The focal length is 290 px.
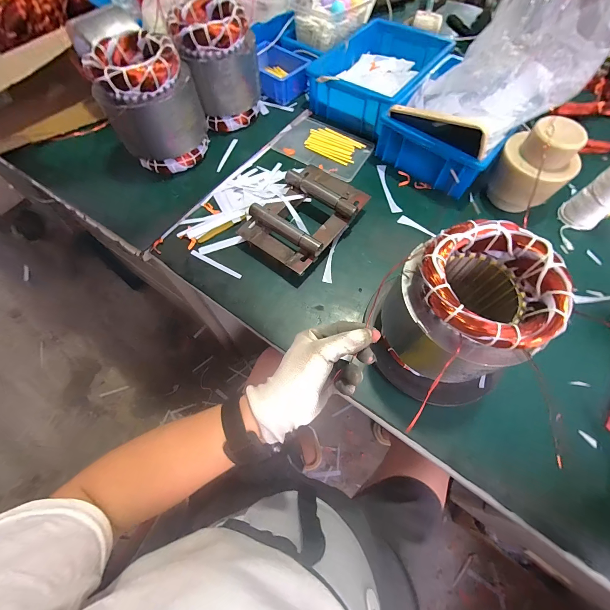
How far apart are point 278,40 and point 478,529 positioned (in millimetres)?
1390

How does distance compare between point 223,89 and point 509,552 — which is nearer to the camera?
point 223,89

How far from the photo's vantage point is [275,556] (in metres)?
0.287

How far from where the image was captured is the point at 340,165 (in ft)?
1.849

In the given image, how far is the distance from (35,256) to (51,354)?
0.521 meters

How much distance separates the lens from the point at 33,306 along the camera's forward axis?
4.315 feet

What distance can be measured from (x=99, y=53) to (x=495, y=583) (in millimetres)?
1607

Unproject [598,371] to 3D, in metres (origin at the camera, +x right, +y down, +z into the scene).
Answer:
(0.407, 0.093, 0.400)

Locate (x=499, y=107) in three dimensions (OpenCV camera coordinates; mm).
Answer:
(338, -344, 502)

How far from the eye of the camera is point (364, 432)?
1.064 meters

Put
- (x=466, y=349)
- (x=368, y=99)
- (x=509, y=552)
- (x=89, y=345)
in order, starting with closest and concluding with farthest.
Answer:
(x=466, y=349) → (x=368, y=99) → (x=509, y=552) → (x=89, y=345)

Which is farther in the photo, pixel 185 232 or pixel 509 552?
pixel 509 552

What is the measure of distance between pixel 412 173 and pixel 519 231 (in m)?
0.319

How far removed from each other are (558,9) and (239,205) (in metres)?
0.560

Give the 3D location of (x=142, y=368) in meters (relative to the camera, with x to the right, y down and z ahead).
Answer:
(-0.666, 0.259, 1.186)

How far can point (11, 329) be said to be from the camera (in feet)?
4.233

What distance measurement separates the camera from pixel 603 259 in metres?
0.478

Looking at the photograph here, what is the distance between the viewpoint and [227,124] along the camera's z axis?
590 mm

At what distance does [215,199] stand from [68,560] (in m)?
0.489

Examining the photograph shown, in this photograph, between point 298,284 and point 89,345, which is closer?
point 298,284

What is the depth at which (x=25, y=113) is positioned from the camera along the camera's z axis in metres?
0.662

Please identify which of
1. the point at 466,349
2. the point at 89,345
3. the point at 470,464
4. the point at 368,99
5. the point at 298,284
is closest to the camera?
the point at 466,349

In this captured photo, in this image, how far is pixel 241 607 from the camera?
20.1 cm
